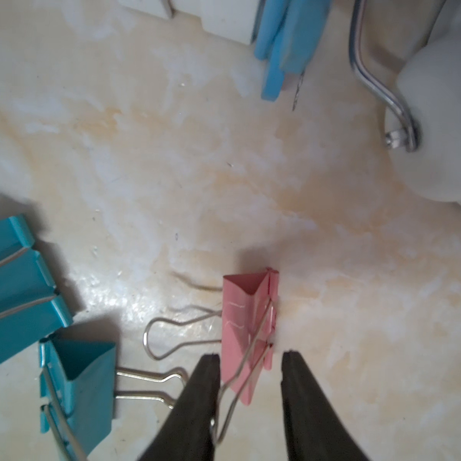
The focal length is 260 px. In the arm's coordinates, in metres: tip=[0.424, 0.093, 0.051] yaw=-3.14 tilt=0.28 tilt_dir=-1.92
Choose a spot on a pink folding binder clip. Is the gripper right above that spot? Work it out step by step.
Pink folding binder clip: pixel (248, 319)
Going straight down, the gripper lands at: (246, 353)
Gap right in the image ≈ 0.001 m
Gap up in the image ≈ 0.014 m
Image right, in the arm's axes = (cos(yaw), sin(yaw)) = (cos(-3.14), sin(-3.14)) = (-1.000, -0.002)
Image up, in the arm's axes = (-sin(yaw), cos(yaw)) = (0.002, -1.000)
Move = gap right · image right + gap up · image up = 0.001 · (-1.000, -0.002) + 0.014 · (0.002, -1.000) = (-0.001, -0.014) m
Goal = tip + move = (0.424, 0.093) + (-0.001, -0.014) = (0.423, 0.079) m
Length of the move = √((-0.001)² + (-0.014)²) = 0.014 m
Lined up (within 0.02 m)? 0.014 < 0.02, so yes
